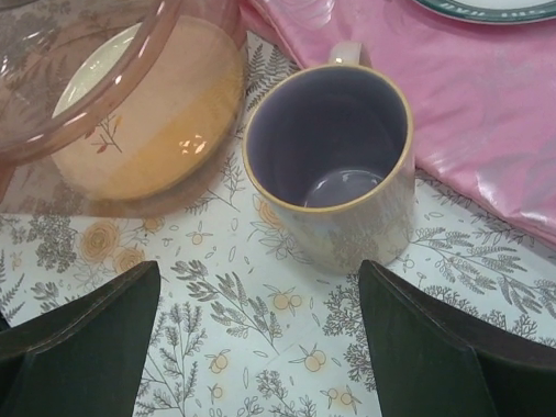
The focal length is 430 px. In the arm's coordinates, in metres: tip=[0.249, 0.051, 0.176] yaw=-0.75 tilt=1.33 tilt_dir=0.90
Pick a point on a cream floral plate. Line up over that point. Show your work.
Cream floral plate: at (147, 114)
Spot straight below the gripper: (333, 343)
Error right in the image ≈ -0.106 m
Error up in the image ≈ 0.147 m
Image right, in the arm's axes = (cos(yaw), sin(yaw)) = (cos(-0.75), sin(-0.75)) = (0.732, -0.682)
Image up, in the arm's axes = (-sin(yaw), cos(yaw)) = (0.682, 0.732)
Move = error right × image right + error up × image up = -0.106 × (0.732, -0.682) + 0.147 × (0.682, 0.732) = (0.023, 0.180) m
Target = tip + move = (0.249, 0.051) + (0.023, 0.180) = (0.272, 0.231) m
Length of the move = √(0.023² + 0.180²) = 0.181 m
Lined up before moving (within 0.02 m)? 0.181 ≥ 0.02, so no
